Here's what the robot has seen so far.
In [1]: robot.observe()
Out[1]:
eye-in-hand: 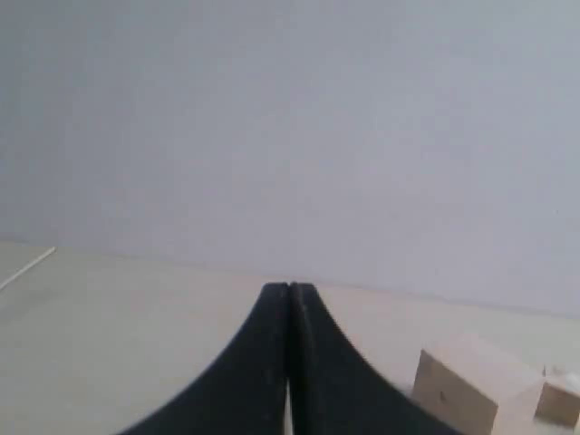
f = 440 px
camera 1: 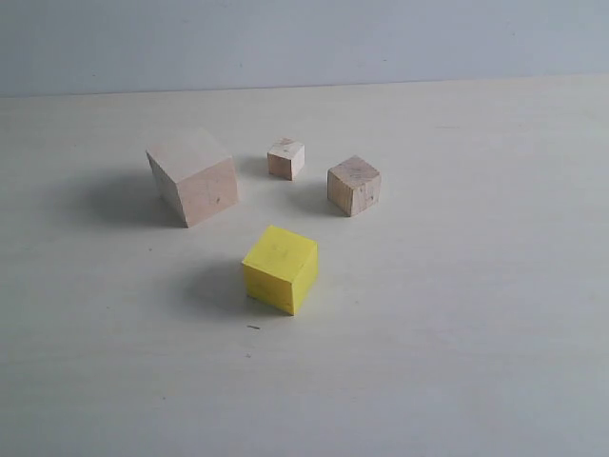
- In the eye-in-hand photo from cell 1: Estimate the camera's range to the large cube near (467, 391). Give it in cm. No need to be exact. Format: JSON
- {"result_cm": 39}
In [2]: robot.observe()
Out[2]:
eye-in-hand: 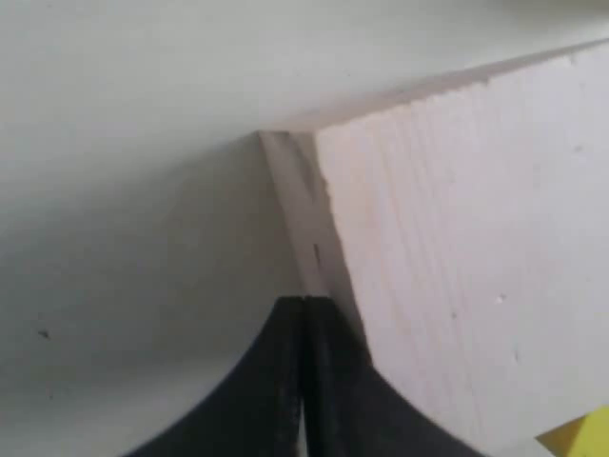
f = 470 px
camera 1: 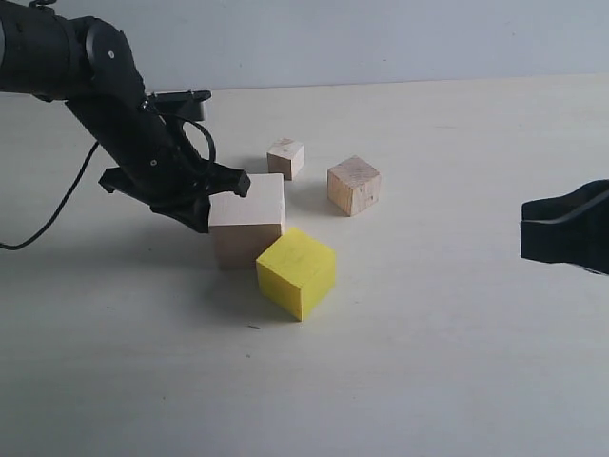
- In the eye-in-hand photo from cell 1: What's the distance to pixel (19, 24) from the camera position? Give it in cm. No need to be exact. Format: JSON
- {"result_cm": 61}
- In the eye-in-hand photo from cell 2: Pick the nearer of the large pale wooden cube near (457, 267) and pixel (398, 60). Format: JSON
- {"result": "large pale wooden cube near (457, 267)"}
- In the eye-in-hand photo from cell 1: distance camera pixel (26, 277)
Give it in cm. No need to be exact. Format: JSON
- {"result_cm": 62}
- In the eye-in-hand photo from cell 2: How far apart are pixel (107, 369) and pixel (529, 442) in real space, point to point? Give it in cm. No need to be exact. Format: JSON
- {"result_cm": 17}
